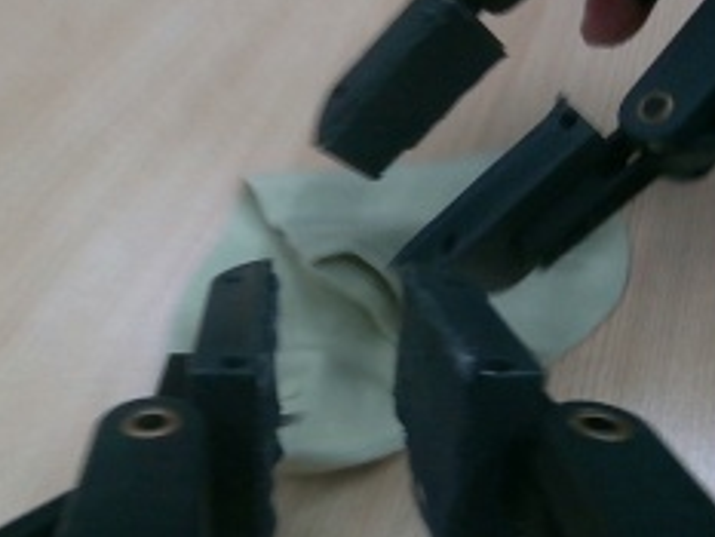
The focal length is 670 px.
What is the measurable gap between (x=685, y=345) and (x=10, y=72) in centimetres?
25.0

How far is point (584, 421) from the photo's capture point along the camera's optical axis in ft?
0.245

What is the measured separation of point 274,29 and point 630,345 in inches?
7.02

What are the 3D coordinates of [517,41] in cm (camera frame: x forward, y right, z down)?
(26.6, 5.9, -8.6)

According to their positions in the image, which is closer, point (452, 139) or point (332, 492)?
point (332, 492)

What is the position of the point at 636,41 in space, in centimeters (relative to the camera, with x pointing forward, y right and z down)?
(26.6, 10.3, -8.4)

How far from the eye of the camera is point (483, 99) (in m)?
0.244

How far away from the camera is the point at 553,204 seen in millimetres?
122

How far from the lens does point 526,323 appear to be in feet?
0.609

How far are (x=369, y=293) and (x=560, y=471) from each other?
0.106 metres

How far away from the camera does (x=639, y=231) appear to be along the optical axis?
0.208 metres

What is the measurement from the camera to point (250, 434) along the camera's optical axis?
0.248 feet

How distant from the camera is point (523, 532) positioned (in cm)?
7.9

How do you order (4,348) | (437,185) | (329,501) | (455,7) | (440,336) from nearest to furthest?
(440,336), (455,7), (329,501), (4,348), (437,185)

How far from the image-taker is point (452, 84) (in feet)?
0.471

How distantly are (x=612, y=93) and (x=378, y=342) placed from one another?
13.7cm

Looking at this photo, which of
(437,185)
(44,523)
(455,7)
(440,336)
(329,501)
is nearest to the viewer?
(44,523)

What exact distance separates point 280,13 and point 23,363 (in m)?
0.178

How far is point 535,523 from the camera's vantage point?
7.6 cm

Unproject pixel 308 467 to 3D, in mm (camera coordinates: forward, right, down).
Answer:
(152, -12, 46)

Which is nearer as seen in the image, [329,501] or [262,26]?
[329,501]

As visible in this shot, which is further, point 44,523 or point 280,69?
point 280,69
